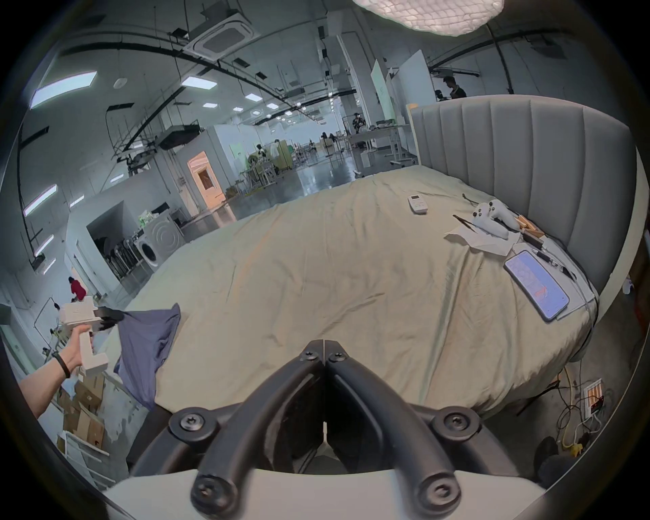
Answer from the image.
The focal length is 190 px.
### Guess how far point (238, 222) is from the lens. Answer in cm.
115.7 centimetres

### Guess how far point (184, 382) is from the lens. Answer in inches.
11.6 inches

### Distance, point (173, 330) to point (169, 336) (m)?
0.023 metres

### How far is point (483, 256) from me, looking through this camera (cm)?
32.7 centimetres

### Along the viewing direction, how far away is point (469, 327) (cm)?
23.5 centimetres

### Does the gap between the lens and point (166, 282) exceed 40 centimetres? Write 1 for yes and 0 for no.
1

